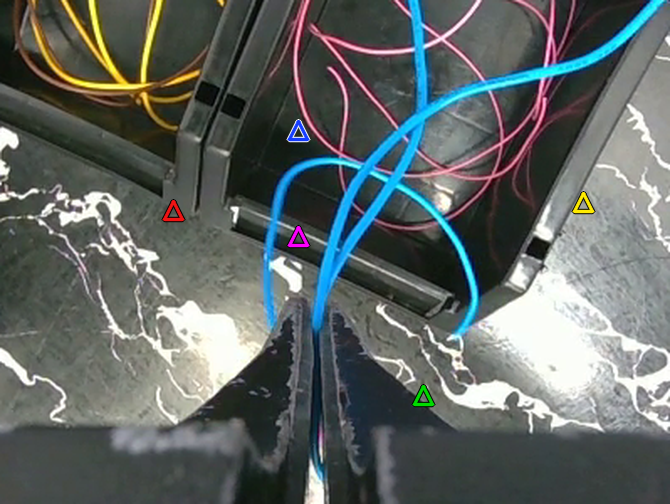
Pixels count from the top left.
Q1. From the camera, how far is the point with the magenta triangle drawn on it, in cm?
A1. roughly 25.9 centimeters

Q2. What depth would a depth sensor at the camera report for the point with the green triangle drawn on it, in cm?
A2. roughly 32.5 centimeters

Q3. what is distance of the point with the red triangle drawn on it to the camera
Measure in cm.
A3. roughly 30.8 centimeters

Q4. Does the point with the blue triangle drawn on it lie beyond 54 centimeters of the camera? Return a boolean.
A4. false

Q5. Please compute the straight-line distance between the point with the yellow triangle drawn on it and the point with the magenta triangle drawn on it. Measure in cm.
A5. roughly 13.2 centimeters

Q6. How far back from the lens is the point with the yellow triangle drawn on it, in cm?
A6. roughly 29.5 centimeters

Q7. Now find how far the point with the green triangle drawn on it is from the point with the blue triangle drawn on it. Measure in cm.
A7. roughly 14.2 centimeters

